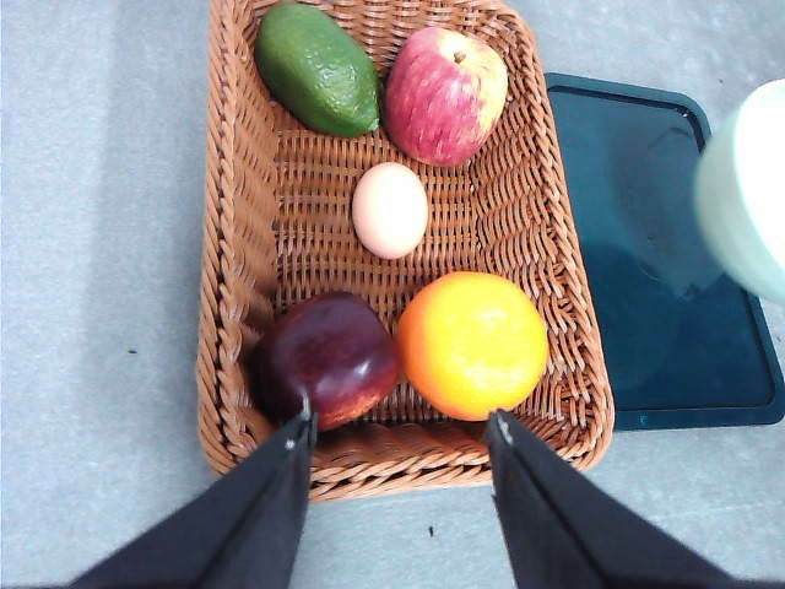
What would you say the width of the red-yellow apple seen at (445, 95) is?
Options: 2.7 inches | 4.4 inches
2.7 inches
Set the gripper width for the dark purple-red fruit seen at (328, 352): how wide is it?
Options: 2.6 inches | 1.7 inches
2.6 inches
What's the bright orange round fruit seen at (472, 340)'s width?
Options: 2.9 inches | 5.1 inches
2.9 inches
